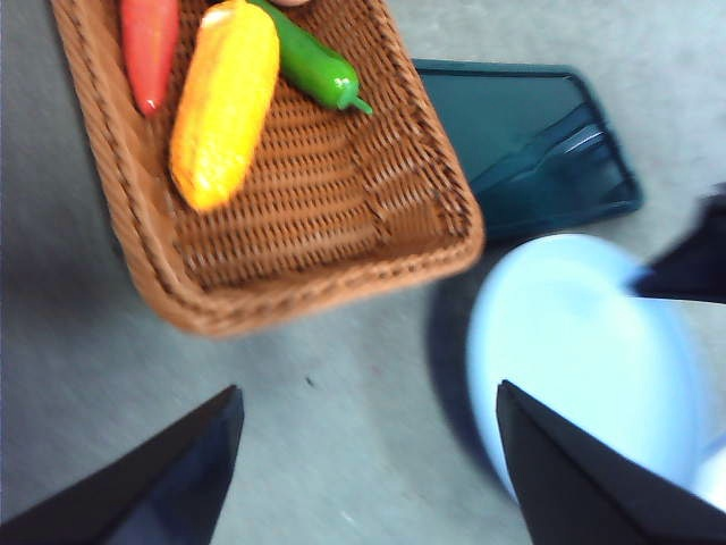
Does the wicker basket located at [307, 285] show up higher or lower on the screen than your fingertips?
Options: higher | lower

higher

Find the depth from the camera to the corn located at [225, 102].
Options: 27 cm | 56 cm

27 cm

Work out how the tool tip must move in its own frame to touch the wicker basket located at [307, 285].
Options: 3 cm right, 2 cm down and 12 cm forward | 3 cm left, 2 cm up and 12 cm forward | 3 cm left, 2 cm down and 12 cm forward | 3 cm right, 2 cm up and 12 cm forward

3 cm left, 2 cm down and 12 cm forward

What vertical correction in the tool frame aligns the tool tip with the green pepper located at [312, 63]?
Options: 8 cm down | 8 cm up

8 cm up

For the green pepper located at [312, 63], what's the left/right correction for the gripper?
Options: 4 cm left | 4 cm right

4 cm left

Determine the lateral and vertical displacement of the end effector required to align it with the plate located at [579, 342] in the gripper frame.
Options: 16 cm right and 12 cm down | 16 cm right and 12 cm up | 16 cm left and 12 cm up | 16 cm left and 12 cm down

16 cm right and 12 cm down

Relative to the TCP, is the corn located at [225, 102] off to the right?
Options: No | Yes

No

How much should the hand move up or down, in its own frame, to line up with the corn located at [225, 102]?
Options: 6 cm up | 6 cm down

6 cm up

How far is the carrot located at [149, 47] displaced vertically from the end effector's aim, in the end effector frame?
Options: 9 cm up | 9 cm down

9 cm up

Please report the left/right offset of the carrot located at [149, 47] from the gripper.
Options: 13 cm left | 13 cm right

13 cm left

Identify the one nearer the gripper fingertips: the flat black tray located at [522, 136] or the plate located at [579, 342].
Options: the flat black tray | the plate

the plate

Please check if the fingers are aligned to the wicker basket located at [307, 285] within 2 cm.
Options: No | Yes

No

